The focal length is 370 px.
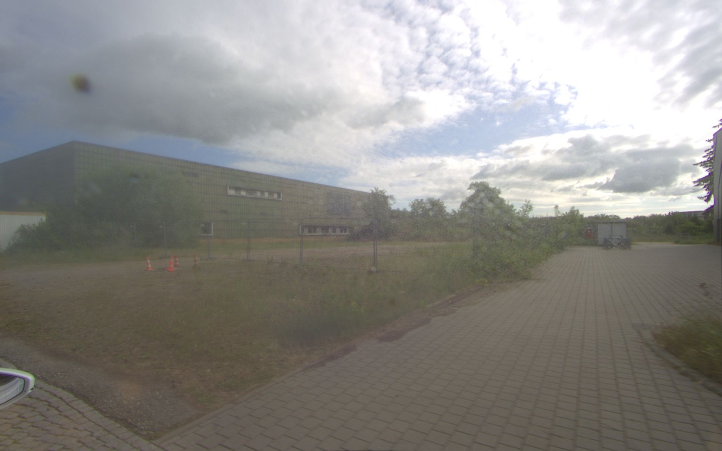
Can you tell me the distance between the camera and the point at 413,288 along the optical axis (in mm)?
8684

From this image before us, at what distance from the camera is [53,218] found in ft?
83.6

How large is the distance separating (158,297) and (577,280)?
11414mm

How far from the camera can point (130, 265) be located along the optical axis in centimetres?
1627

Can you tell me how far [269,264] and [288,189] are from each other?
159 ft

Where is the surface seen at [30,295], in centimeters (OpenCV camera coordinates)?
(-807, 148, 900)

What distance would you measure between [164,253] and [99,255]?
335 cm

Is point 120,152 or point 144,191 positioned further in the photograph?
point 120,152

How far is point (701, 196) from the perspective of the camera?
72.6 meters

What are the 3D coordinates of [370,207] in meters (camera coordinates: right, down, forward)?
(1.40, -3.73, 57.40)

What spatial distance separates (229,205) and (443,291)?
48815mm

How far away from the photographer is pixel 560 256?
72.9ft

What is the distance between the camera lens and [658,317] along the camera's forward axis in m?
6.30

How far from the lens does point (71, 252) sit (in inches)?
870

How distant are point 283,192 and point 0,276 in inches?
1954

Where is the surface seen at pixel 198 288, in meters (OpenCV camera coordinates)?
(-4.27, 1.40, 9.67)

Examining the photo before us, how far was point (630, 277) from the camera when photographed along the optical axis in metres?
11.5

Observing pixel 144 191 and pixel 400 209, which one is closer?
pixel 144 191

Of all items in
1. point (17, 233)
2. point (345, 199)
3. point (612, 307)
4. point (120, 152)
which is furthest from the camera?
point (345, 199)

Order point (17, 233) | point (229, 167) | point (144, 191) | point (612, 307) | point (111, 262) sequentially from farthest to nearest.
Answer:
point (229, 167) > point (144, 191) > point (17, 233) > point (111, 262) > point (612, 307)

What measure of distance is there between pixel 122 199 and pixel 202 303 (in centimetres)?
2463

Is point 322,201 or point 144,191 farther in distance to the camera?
point 322,201

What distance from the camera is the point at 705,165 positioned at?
68922 mm
